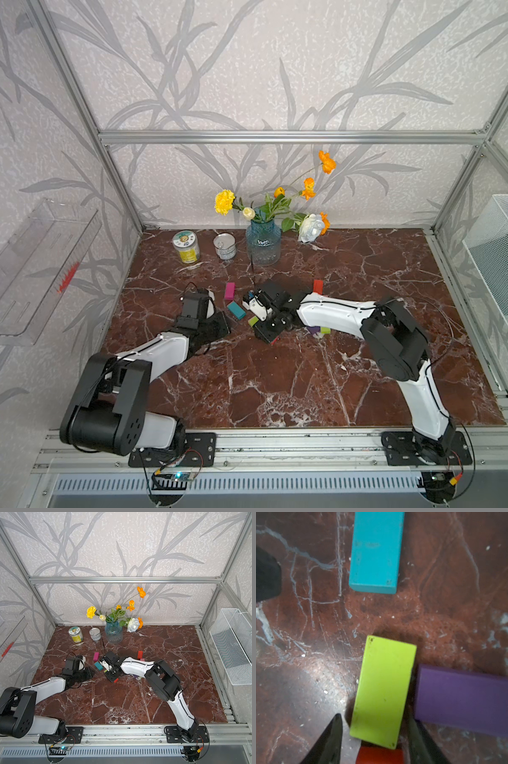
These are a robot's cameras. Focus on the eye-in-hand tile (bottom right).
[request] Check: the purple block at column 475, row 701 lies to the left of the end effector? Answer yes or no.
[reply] no
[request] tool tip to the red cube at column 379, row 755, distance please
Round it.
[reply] 2 cm away.
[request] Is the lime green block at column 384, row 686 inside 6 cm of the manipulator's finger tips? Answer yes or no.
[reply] yes
